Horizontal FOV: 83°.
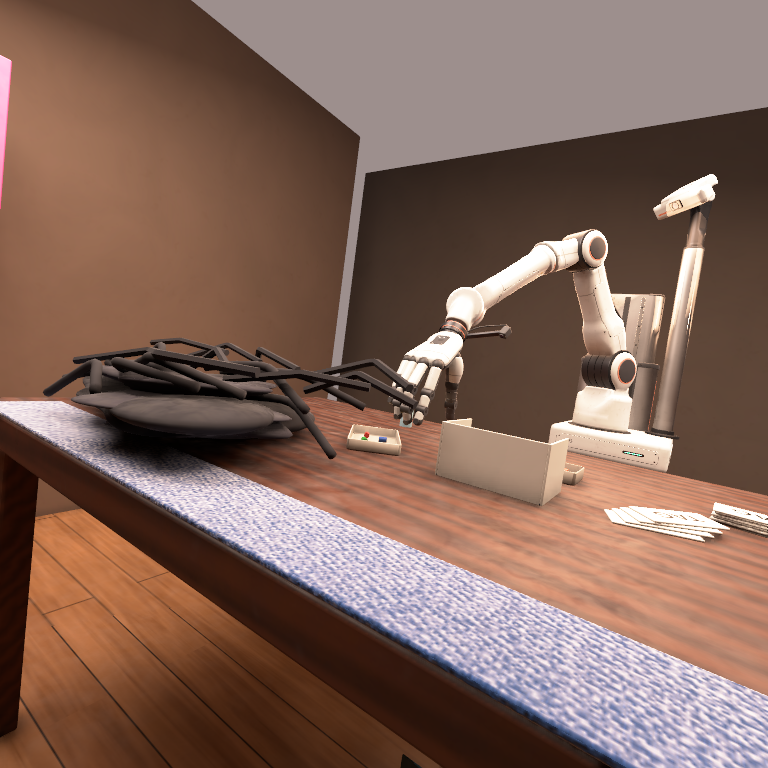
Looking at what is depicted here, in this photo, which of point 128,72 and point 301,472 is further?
point 128,72

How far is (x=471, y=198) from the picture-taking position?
3.367 meters

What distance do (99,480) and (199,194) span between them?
223.0cm

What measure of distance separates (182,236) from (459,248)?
2014mm

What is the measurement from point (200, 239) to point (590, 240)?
203.5 cm

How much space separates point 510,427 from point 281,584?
2.968 m

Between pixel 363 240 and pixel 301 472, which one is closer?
pixel 301 472

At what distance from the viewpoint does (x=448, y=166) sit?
11.439 feet

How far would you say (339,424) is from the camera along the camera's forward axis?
116.3cm

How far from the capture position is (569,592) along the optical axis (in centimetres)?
40.4

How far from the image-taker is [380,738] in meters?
1.053

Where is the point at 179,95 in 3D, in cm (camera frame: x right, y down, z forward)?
(-103.0, -145.3, 219.4)

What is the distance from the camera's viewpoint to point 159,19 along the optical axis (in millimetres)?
2070

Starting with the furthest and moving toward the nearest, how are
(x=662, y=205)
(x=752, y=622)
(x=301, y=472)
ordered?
(x=662, y=205) → (x=301, y=472) → (x=752, y=622)

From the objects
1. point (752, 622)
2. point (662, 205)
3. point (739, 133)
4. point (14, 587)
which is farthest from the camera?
point (739, 133)

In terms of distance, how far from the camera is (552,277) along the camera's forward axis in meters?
3.011

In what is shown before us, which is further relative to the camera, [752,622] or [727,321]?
[727,321]

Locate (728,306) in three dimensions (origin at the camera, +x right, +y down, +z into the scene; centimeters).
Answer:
(194.9, -43.8, 246.4)

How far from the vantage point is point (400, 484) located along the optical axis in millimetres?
680

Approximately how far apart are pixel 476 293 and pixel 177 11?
2304 millimetres

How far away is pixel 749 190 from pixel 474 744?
126.18 inches

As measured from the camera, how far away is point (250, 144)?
8.398 feet

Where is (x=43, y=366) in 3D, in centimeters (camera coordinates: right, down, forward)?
(-148.0, -7.6, 189.3)
